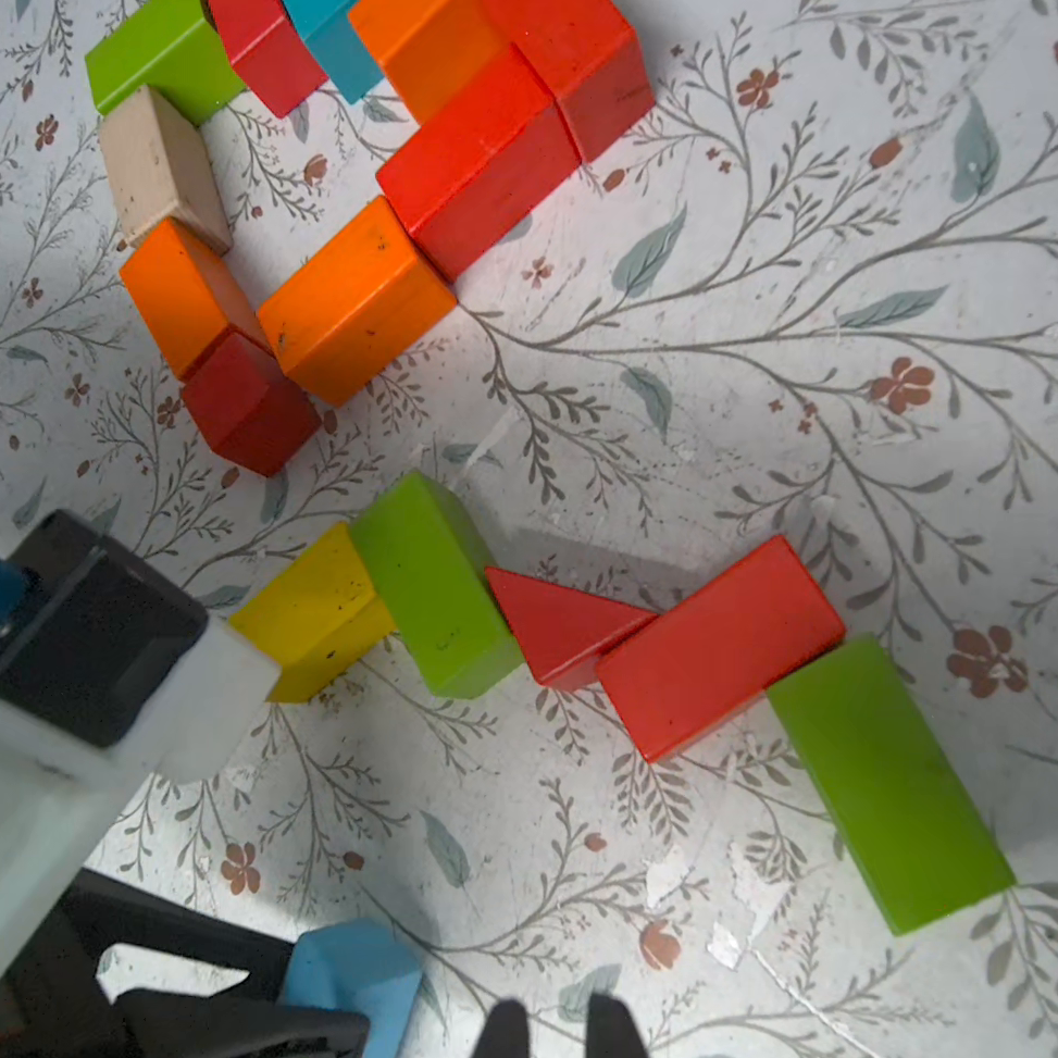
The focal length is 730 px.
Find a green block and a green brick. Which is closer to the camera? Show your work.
Green block: at (918, 841), depth ≈ 16.8 cm
Green brick: at (164, 52), depth ≈ 29.6 cm
Comparison: 16.8 < 29.6
Closer: green block
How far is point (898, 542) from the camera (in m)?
0.205
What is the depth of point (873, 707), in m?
0.175
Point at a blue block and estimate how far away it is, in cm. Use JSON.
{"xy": [352, 968], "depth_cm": 20.7}
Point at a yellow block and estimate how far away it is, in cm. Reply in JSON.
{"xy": [316, 619], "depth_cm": 23.4}
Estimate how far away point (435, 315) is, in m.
0.265
